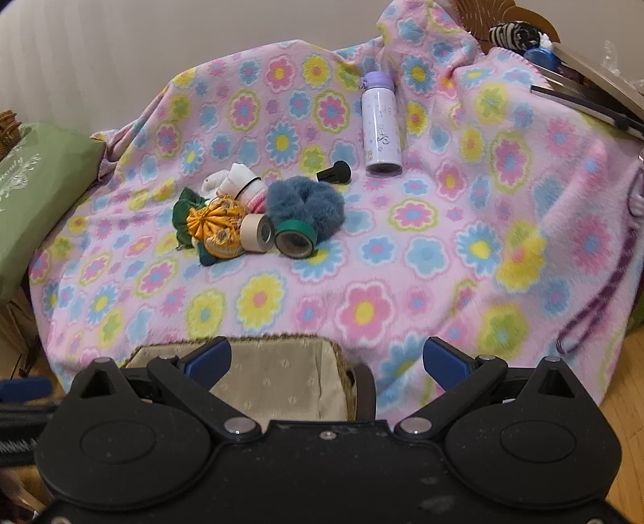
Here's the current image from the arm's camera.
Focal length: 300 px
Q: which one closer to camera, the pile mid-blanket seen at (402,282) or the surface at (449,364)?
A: The surface at (449,364).
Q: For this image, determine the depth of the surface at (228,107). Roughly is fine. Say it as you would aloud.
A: Forty-nine centimetres.
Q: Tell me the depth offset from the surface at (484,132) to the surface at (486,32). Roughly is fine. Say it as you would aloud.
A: Eleven centimetres.
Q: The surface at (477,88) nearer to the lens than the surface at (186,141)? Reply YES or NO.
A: YES.
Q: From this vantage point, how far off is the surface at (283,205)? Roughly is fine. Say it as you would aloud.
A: Thirty-five centimetres.
